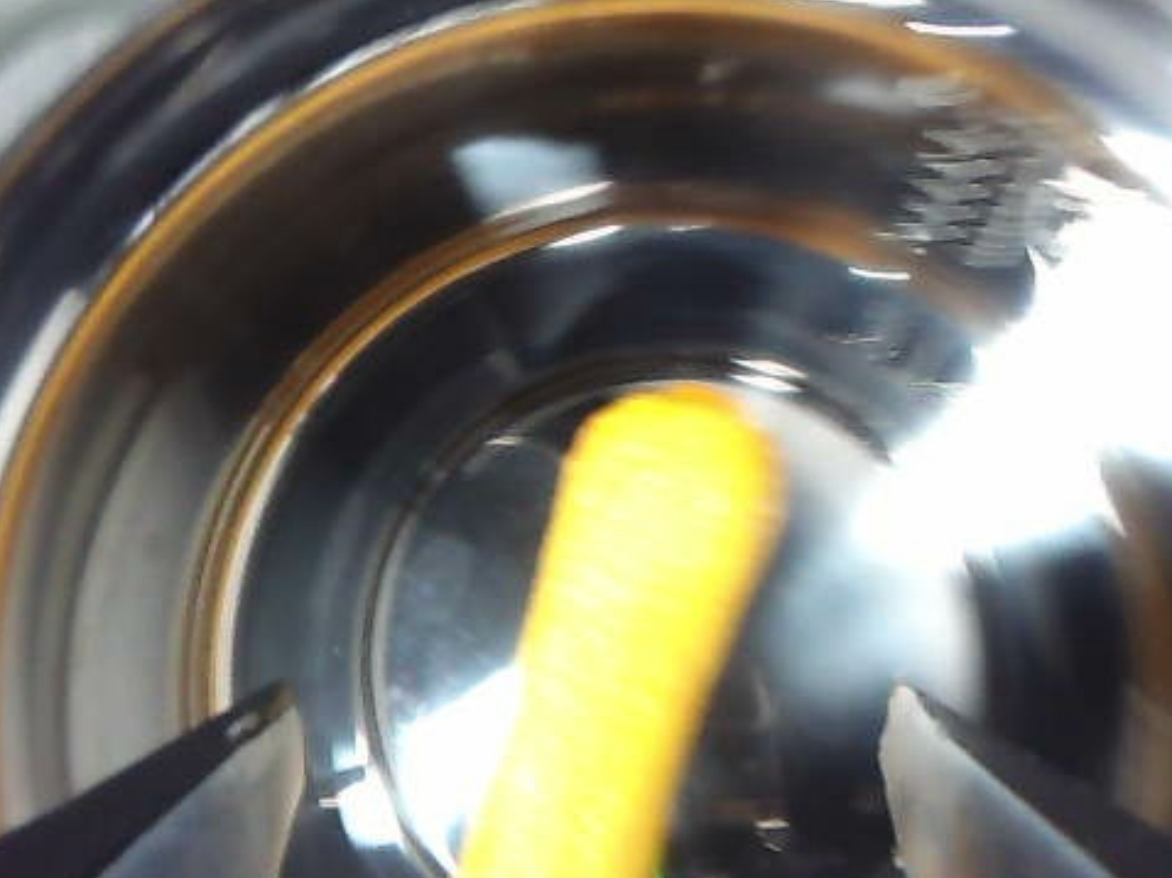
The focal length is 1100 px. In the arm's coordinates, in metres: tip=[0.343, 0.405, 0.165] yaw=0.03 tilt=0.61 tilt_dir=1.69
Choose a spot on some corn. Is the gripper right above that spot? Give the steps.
Corn: pixel (611, 724)
Going straight down, the gripper lands at: (607, 725)
Gap right in the image ≈ 0.001 m
Gap up in the image ≈ 0.000 m
Image right, in the arm's axes = (cos(yaw), sin(yaw)) = (cos(0.03), sin(0.03)) = (1.000, 0.030)
Image up, in the arm's axes = (-sin(yaw), cos(yaw)) = (-0.030, 1.000)
Move = gap right × image right + gap up × image up = 0.001 × (1.000, 0.030) + 0.000 × (-0.030, 1.000) = (0.001, 0.000) m
Target = tip + move = (0.343, 0.405) + (0.001, 0.000) = (0.344, 0.405) m
Length of the move = √(0.001² + 0.000²) = 0.001 m
Lined up (within 0.02 m)? 0.001 < 0.02, so yes
